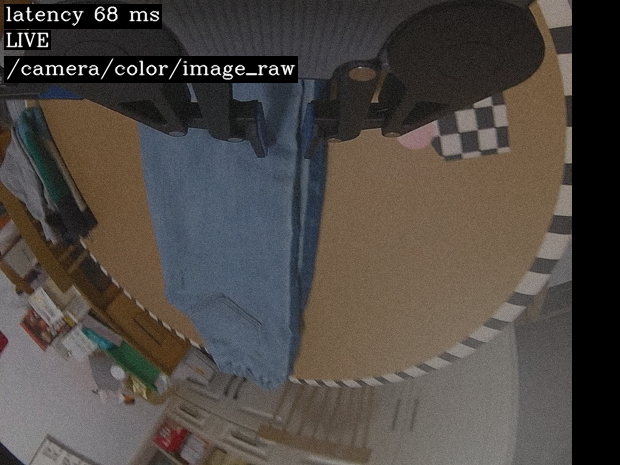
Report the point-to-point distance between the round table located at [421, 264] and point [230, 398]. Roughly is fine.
It comes to 53 in.
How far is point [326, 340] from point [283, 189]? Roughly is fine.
That's roughly 10 in.
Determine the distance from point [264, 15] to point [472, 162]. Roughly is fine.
Looks like 7 in.
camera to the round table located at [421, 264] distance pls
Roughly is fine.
Maybe 9 in.
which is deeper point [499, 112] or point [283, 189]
Looks like point [283, 189].
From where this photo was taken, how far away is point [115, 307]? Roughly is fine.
It's 34 in away.
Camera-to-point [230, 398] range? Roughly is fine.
Looks like 45 in.
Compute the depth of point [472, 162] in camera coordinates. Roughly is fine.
Point [472, 162] sits about 6 in away.
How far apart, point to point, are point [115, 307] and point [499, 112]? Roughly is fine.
Around 47 in, point to point.
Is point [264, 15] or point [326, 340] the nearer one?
Point [264, 15], I think.
